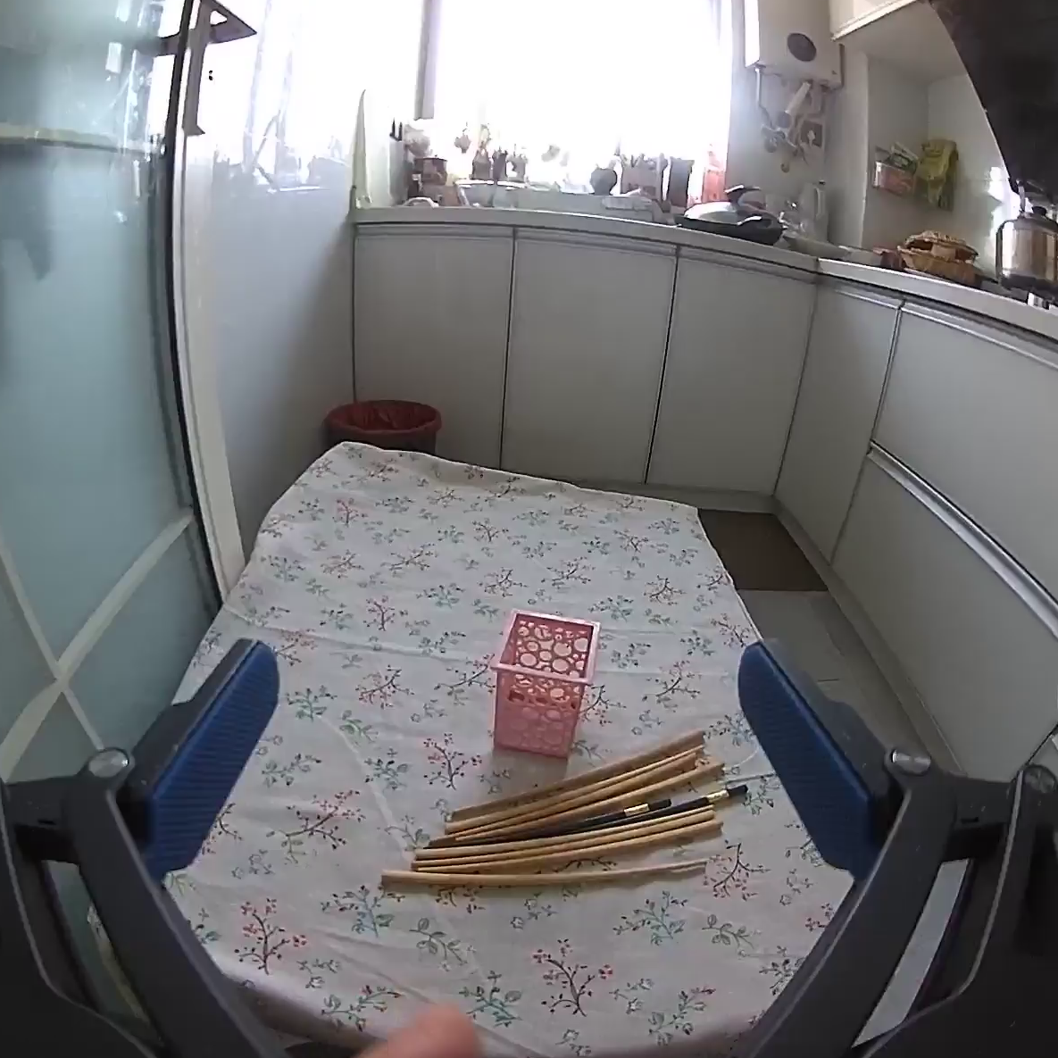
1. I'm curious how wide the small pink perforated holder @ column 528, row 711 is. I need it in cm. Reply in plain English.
To fit around the small pink perforated holder @ column 528, row 711, the fingers should spread 7 centimeters.
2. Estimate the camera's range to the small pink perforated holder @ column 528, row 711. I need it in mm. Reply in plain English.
The distance between the lens and the small pink perforated holder @ column 528, row 711 is 402 millimeters.
